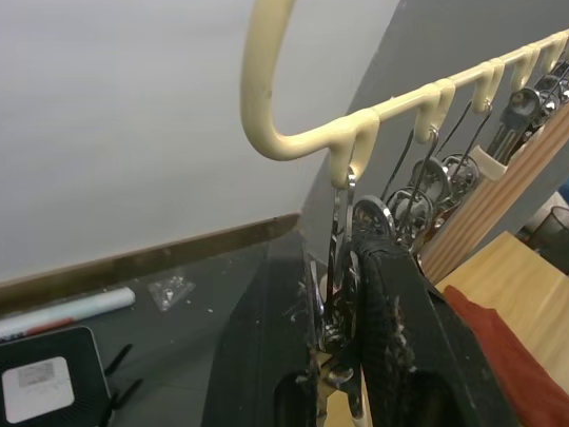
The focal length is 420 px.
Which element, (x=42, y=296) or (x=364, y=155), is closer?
(x=364, y=155)

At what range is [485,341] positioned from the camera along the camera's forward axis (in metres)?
0.400

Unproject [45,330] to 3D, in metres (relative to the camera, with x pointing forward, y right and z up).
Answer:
(0.910, -0.515, -0.252)

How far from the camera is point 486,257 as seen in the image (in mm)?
524

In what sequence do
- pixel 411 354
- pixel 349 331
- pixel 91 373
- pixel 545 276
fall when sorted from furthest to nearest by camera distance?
pixel 91 373 > pixel 545 276 > pixel 349 331 > pixel 411 354

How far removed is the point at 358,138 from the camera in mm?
88

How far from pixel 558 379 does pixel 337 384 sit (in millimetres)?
426

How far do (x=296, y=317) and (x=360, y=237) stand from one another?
2.7 centimetres

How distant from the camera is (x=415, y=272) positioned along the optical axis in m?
0.075

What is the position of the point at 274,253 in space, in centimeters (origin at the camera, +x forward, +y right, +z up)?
(8.1, -0.2, -0.8)

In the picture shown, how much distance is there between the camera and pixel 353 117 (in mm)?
86

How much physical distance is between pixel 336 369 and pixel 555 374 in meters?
0.430

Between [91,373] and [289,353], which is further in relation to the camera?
[91,373]

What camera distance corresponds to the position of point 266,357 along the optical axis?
61mm

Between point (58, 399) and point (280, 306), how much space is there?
0.919 metres

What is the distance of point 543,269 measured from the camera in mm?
544

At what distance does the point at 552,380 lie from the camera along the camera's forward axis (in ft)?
1.278

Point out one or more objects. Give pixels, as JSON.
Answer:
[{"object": "hanger clip", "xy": [341, 241]}]
